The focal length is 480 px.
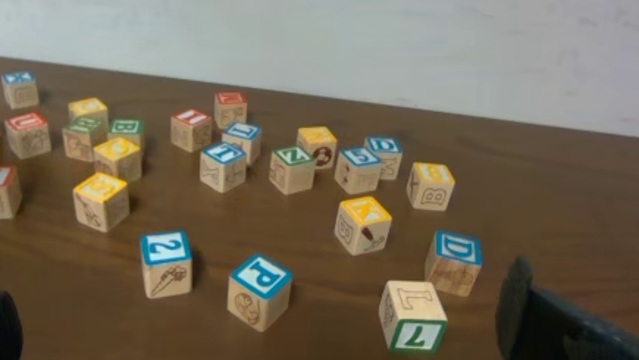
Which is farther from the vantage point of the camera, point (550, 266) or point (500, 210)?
point (500, 210)

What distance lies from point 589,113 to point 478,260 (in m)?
0.384

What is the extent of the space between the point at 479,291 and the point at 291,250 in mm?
139

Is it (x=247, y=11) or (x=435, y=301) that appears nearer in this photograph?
(x=435, y=301)

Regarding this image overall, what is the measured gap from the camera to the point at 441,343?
31.8cm

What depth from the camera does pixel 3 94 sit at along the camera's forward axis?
19.94 inches

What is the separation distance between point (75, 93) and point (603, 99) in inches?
25.00

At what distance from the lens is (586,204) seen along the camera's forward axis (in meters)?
0.491

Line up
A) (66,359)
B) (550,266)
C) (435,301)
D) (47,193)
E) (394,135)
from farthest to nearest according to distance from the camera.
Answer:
1. (394,135)
2. (550,266)
3. (47,193)
4. (435,301)
5. (66,359)

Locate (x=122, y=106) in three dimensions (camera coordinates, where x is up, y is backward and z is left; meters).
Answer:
(0.085, -0.524, 0.228)

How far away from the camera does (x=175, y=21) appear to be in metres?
0.570

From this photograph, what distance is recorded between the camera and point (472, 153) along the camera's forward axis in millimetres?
546

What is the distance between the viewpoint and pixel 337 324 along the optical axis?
31.6 centimetres

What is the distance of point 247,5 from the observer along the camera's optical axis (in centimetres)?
56.0

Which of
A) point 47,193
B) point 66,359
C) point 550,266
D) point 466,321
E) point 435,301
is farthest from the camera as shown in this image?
point 550,266

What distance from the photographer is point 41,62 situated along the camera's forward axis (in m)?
0.598

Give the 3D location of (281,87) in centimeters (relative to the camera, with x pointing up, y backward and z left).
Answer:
(12.1, -61.6, 5.1)

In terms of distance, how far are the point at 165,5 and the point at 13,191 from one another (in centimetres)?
31.9

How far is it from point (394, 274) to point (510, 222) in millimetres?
141

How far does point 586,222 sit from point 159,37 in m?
0.508

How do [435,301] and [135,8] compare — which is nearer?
[435,301]

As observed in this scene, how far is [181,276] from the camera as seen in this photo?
303 mm

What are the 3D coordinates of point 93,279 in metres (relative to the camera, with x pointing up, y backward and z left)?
(-0.068, -0.310, 0.154)
